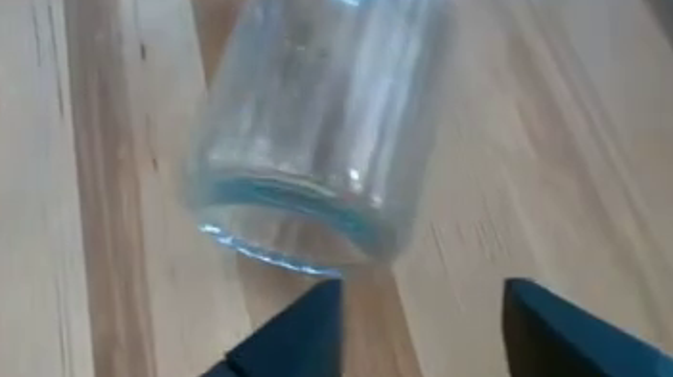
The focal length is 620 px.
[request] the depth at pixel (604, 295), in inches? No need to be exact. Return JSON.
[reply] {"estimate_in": 7}
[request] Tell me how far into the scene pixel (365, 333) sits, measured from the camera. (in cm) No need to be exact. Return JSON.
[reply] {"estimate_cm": 18}
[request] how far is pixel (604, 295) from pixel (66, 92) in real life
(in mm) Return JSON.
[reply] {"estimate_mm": 185}
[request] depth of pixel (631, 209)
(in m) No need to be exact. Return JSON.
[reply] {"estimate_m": 0.20}
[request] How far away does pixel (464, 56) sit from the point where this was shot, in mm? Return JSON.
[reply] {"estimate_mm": 220}
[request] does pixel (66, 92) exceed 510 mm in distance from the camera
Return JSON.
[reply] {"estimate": false}
